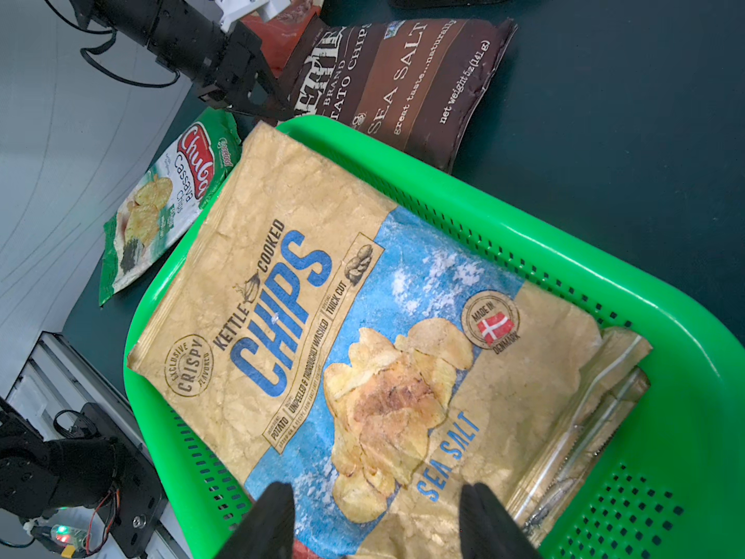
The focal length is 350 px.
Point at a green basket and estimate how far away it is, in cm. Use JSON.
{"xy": [654, 543], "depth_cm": 14.9}
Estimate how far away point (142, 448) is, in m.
0.399
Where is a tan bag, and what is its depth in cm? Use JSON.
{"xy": [373, 371], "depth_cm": 22.3}
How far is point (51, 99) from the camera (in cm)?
50.0
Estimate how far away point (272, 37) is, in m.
0.479
